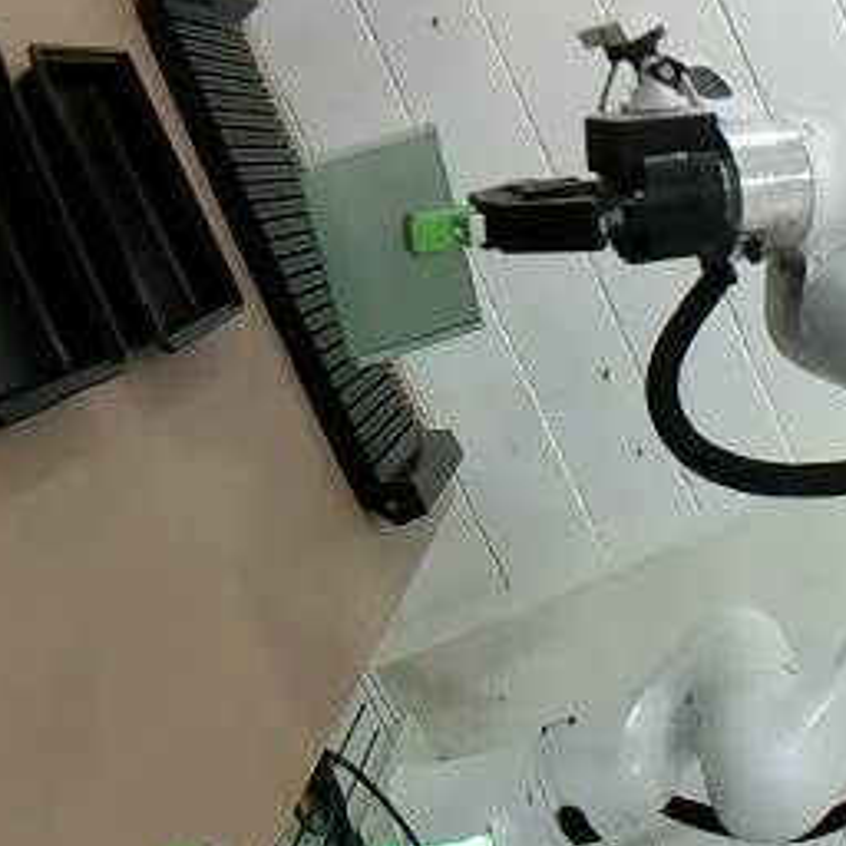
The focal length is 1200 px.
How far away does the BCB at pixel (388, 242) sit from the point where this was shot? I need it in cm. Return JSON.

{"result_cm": 62.5}

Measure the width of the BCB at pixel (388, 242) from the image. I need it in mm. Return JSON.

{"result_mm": 76}

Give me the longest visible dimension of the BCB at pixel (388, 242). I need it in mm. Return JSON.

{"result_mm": 115}

